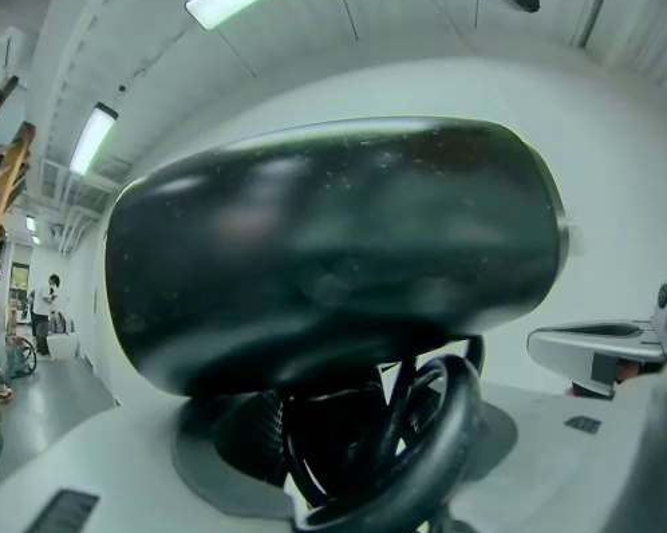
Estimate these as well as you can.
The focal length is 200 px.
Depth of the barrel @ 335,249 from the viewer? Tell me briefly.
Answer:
Along the camera's viewing axis, the barrel @ 335,249 is 0.060 m out.
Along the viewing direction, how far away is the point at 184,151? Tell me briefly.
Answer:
The point at 184,151 has a depth from the camera of 1.148 m.
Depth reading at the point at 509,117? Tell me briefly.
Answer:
The estimated depth of the point at 509,117 from the camera is 0.488 m.
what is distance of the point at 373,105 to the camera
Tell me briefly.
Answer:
Relative to the camera, the point at 373,105 sits at a depth of 0.684 m.
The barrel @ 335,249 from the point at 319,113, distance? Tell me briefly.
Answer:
The actual distance between the barrel @ 335,249 and the point at 319,113 is close to 0.972 m.
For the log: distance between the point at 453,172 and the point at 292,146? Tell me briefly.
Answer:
The distance of the point at 453,172 from the point at 292,146 is about 0.054 m.
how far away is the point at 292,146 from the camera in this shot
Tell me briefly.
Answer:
In this image, the depth of the point at 292,146 is roughly 0.061 m.
